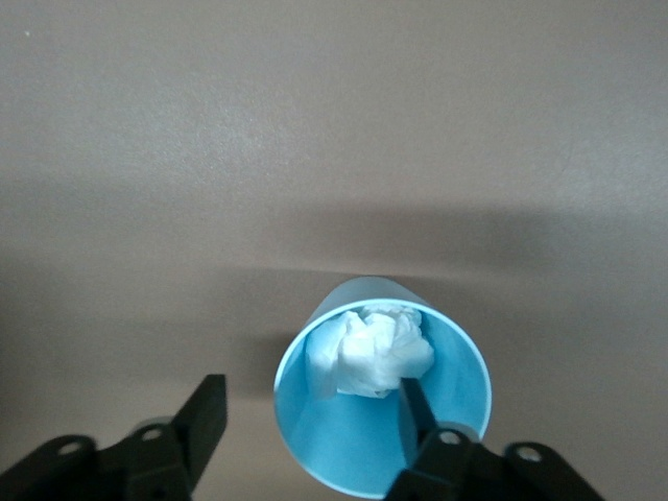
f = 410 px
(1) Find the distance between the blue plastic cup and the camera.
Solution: 17.3 cm
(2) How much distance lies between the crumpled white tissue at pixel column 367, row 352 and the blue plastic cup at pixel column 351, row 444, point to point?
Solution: 4.1 cm
